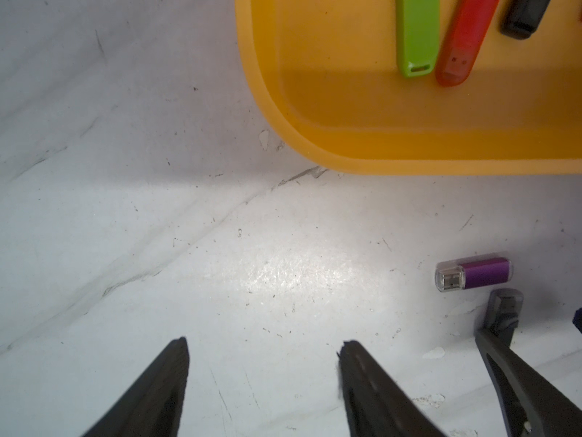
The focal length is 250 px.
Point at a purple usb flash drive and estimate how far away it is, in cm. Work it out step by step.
Pixel: (470, 275)
Endpoints: (435, 281), (511, 268)
Size in pixels = sqrt((511 - 435)^2 + (281 - 268)^2) = 77 px
Actual size ≈ 5.2 cm
Distance = focal length * actual size / size in pixels = 250 * 5.2 / 77 = 16.9 cm
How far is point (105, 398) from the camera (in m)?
0.212
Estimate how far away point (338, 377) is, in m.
0.205
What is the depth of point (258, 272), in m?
0.181
